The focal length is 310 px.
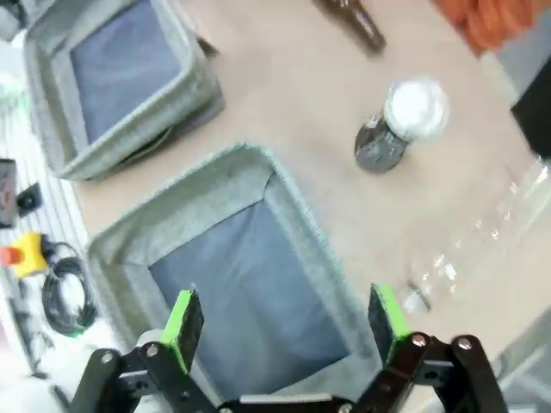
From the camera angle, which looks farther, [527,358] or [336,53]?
[527,358]

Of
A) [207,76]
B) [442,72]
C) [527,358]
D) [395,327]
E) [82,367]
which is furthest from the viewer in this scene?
[527,358]

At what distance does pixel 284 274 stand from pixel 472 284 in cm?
23.4

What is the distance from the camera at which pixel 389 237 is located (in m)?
0.34

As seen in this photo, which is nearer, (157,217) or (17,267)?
(157,217)

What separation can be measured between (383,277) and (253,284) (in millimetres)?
147

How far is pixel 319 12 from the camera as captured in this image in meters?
0.38

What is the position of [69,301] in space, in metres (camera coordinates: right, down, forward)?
(-0.391, 0.168, 0.485)

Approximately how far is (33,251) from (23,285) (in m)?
0.12

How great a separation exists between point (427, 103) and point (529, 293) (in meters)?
0.32

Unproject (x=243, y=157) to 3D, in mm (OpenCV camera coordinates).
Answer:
(-32, -53, 299)

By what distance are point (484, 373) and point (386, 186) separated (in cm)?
29.7

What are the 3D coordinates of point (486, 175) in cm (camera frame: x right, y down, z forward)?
(27.2, -4.9, 33.9)

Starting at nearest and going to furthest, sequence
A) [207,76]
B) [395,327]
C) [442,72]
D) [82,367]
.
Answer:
1. [395,327]
2. [207,76]
3. [442,72]
4. [82,367]

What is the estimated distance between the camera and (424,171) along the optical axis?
0.35 meters

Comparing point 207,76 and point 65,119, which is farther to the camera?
point 65,119

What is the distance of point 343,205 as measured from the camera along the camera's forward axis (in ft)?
1.14

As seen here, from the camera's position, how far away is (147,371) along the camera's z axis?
0.08 metres

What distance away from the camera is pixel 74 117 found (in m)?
0.37

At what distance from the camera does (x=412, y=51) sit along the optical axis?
36.1cm

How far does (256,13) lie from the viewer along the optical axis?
1.250 ft

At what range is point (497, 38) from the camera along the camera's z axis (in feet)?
1.24

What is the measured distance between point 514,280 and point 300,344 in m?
0.29
